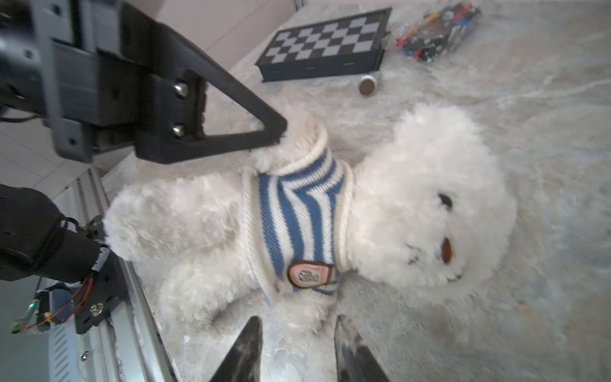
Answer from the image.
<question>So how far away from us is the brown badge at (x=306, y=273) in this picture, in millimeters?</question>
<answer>Somewhere near 162 millimeters.</answer>
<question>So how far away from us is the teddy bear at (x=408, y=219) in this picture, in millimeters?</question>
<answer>Somewhere near 137 millimeters.</answer>
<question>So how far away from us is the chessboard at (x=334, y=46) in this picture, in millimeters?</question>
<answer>Somewhere near 390 millimeters.</answer>
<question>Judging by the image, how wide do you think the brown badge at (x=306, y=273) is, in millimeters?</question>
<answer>Best guess: 35 millimeters.</answer>
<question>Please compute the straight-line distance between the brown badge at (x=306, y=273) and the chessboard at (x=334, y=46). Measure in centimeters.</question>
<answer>Around 39.5 centimeters, point to point.</answer>
